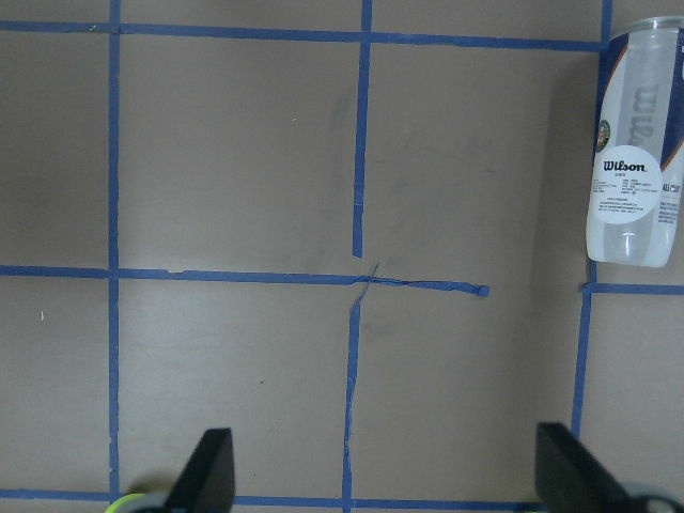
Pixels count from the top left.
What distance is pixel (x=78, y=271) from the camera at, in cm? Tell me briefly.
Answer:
Approximately 49.7 centimeters.
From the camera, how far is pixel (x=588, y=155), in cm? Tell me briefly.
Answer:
About 49.6 centimeters.
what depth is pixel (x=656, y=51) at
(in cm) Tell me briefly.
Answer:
Around 42.0 centimeters.
